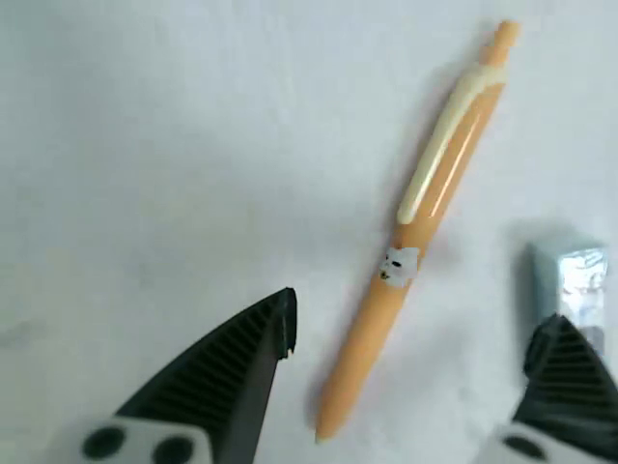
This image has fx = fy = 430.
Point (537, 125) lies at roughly 13.9cm from the camera.
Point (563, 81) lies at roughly 13.4cm from the camera.
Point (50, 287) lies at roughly 16.1cm from the camera.
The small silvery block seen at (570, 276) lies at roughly 14.8cm from the camera.
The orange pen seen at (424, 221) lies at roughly 14.8cm from the camera.
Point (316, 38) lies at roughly 13.2cm from the camera.
